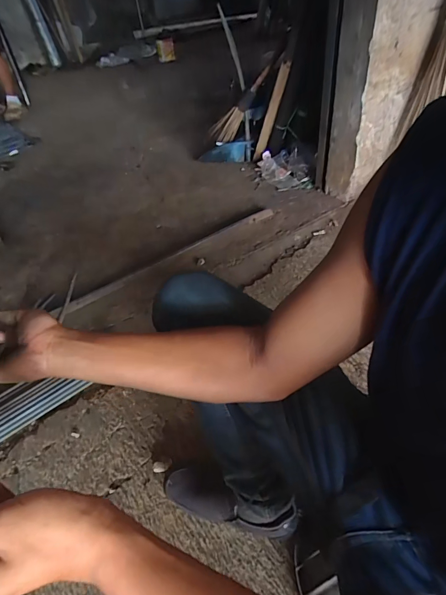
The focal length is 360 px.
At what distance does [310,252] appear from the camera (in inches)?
47.53

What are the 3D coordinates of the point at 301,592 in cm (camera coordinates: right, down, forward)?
(13.3, 49.8, 60.4)

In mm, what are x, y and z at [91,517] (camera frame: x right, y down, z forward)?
(-88, 147, 238)

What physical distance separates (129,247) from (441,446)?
4.263ft

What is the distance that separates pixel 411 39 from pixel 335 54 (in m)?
0.23

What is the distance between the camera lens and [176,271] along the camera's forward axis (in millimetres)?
1244

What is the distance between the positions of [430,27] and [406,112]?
0.24 m

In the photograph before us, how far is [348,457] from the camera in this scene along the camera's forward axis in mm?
398

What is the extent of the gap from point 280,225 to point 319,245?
18.2 centimetres

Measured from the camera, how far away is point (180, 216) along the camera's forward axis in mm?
1495

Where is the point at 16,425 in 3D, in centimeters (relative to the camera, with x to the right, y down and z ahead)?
(-50.1, 31.2, 87.1)

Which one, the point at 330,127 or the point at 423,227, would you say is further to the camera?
the point at 330,127

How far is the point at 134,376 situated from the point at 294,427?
200 mm

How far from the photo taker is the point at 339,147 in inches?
50.47

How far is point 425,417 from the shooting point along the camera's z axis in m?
0.27

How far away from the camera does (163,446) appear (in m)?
0.81

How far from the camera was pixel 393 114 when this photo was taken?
1.22 meters

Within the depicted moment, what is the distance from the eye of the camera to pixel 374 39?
1.02 meters

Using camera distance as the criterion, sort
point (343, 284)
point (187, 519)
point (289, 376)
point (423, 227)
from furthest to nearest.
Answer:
point (187, 519)
point (289, 376)
point (343, 284)
point (423, 227)

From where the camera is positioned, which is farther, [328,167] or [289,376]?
[328,167]

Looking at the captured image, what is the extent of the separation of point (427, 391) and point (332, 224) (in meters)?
1.12

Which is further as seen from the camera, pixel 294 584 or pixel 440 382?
pixel 294 584

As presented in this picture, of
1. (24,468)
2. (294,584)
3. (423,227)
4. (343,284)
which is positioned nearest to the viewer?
(423,227)
